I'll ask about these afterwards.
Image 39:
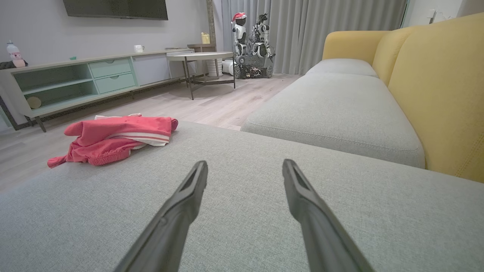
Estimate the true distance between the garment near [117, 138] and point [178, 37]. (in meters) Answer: 3.09 metres
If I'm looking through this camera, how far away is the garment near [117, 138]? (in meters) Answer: 0.38 metres
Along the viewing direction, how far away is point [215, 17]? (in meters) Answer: 3.33 metres
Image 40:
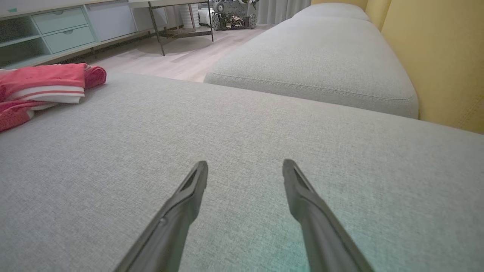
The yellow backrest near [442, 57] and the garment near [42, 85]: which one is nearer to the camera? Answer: The garment
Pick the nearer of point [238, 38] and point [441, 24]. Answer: Point [441, 24]
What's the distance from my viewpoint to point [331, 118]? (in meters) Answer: 0.24 metres
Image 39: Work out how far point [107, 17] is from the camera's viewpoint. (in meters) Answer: 1.92 metres
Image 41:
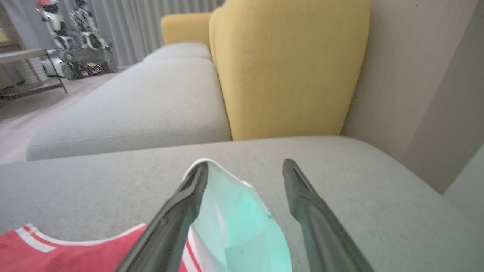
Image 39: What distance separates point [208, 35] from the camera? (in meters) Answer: 2.91 metres
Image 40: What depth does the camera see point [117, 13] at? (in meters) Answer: 1.86 metres
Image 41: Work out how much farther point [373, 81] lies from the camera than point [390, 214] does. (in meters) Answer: 0.19 metres
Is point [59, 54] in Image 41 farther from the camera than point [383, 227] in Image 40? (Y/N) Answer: Y
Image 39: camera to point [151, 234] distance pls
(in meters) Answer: 0.06 metres
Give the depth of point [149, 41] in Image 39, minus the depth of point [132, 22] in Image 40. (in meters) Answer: 0.43 metres
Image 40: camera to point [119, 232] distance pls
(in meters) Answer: 0.13 metres
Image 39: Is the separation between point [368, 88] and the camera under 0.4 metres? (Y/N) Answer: N
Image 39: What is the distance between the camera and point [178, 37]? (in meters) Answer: 2.84 metres
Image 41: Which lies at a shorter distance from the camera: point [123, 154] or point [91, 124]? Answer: Point [123, 154]
